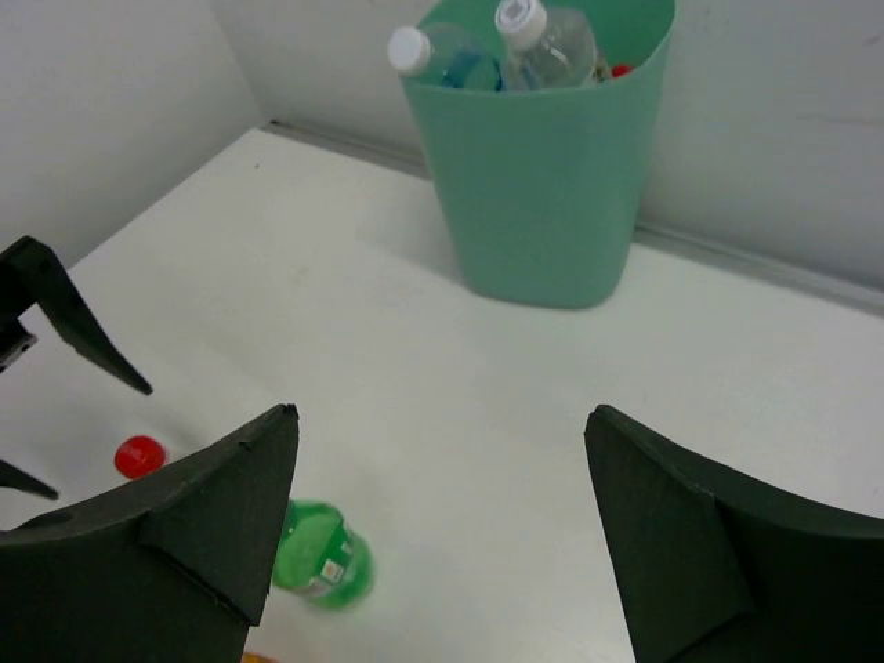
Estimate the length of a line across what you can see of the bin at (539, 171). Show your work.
Actual span ≈ 19.9 cm
Edge pixels: (416, 121), (648, 160)
Span in pixels = √((648 − 416)² + (160 − 121)²) = 235 px
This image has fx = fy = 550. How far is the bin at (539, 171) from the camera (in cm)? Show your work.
Depth = focal length × actual span ÷ span in pixels = 550 × 19.9 ÷ 235 = 46.6 cm
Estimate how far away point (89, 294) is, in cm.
74.6
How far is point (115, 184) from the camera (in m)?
0.89
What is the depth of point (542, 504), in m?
0.46
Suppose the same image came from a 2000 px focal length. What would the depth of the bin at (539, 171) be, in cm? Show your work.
Depth = focal length × actual span ÷ span in pixels = 2000 × 19.9 ÷ 235 = 169.4 cm
